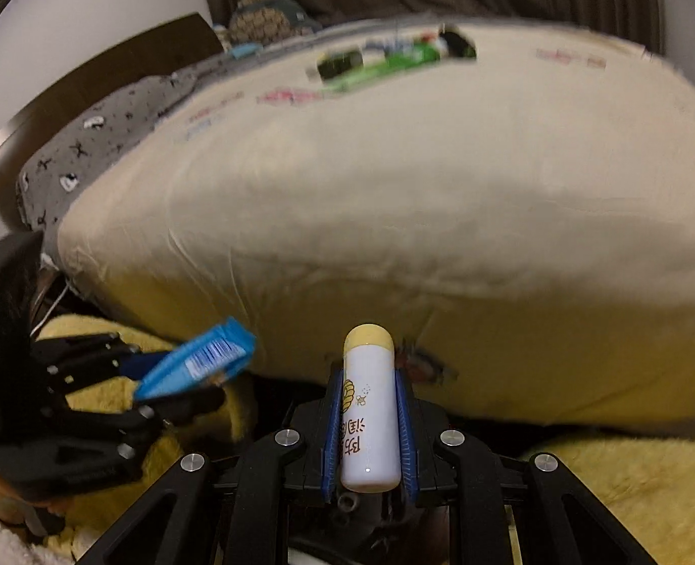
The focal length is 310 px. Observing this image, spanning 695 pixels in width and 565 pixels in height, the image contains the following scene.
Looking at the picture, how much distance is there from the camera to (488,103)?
165 millimetres

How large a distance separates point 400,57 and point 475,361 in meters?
0.313

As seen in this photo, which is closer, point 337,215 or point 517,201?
point 517,201

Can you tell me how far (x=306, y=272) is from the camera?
180 millimetres

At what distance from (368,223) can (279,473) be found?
12.1 cm

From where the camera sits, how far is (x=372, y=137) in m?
0.169

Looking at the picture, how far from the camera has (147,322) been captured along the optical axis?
0.351 metres

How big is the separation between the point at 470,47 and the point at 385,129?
225 mm

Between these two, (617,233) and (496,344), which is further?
(496,344)

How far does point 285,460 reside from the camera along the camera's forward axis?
0.067 m

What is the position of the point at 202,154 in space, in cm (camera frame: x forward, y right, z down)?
(25.2, -13.6, -12.1)

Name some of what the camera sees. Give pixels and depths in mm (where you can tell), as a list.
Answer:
- cream bed [416,198]: 143 mm
- green tube [392,64]: 265 mm
- yellow cap [368,336]: 121 mm
- brown headboard [88,92]
- grey patterned blanket [109,118]
- dark green bottle [338,64]: 287 mm

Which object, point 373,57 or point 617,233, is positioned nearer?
point 617,233

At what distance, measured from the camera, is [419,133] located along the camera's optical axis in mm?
159

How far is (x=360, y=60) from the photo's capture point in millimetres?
310

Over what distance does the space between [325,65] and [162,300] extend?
31.2 centimetres

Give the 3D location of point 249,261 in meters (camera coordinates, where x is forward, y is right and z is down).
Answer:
(0.195, -0.064, -0.014)

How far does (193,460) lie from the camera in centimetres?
6.1
